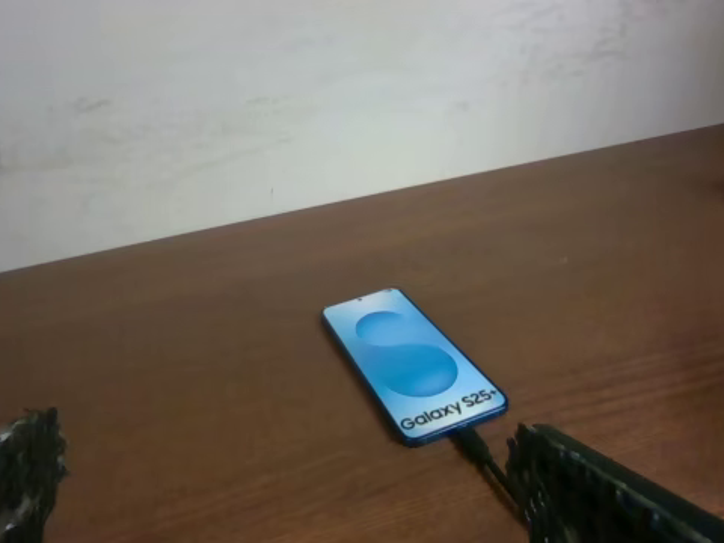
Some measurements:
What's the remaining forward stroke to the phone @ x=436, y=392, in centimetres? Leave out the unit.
18.5
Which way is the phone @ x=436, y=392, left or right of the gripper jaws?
right
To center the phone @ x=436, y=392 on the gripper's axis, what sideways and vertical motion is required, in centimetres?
9.4 right, 14.1 down
